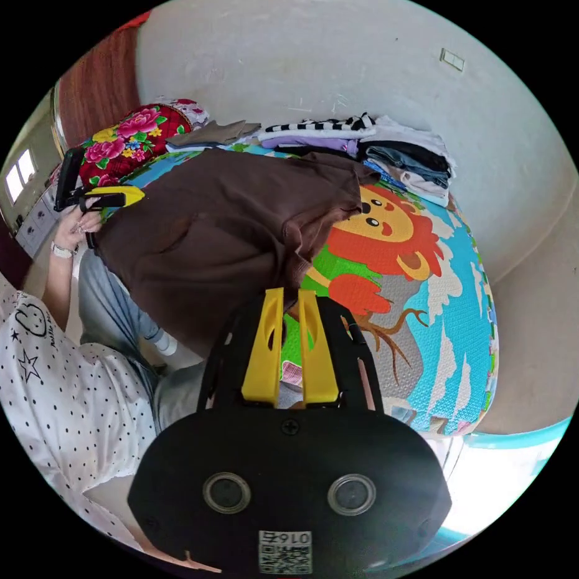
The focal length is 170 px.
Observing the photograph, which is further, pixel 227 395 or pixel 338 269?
pixel 338 269

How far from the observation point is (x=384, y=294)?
0.788 ft

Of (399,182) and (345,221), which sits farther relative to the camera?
(399,182)

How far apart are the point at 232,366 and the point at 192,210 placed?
0.38m

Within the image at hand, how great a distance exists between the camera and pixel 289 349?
7.91 inches

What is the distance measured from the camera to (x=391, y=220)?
0.34 meters

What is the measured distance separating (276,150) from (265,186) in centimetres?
32.2

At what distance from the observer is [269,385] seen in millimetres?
62

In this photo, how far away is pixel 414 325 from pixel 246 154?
2.274 feet

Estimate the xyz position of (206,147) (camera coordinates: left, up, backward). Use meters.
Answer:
(0.350, 0.598, -0.542)

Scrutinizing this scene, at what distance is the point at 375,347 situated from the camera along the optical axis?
7.91 inches

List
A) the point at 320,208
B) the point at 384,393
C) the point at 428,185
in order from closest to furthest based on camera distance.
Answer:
the point at 384,393 → the point at 320,208 → the point at 428,185

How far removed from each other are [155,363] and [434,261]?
1.06 meters

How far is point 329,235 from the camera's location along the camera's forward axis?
11.80 inches

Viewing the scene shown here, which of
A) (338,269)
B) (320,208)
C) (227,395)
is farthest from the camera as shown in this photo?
(320,208)

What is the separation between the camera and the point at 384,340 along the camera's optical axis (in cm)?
20.5

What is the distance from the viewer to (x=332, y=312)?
94 millimetres

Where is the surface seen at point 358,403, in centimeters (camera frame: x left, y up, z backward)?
(-2.6, -4.2, -5.4)

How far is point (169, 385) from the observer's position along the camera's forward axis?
32.3cm

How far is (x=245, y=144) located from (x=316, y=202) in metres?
0.56

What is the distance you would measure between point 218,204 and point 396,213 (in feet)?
1.36

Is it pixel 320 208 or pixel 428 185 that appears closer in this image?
pixel 320 208

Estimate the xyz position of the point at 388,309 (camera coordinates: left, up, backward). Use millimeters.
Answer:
(-144, -28, -228)
